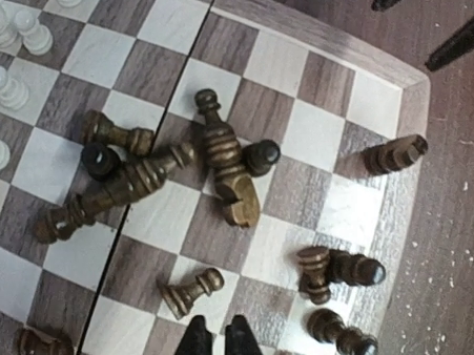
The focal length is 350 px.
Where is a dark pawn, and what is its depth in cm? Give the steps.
Position in the image: (102, 162)
Edge pixels: (87, 171), (110, 148)
Size in the image = sqrt((110 - 87)^2 + (171 - 148)^2) = 33 px
Real size ≈ 1.3 cm
Depth = focal length * real size / size in the image = 350 * 1.3 / 33 = 13.8 cm
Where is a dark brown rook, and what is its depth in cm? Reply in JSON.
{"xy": [354, 343], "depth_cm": 11.5}
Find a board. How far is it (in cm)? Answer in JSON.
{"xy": [158, 34], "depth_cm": 17.6}
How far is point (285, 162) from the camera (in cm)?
17.0
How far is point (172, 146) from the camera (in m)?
0.152
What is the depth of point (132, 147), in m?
0.149
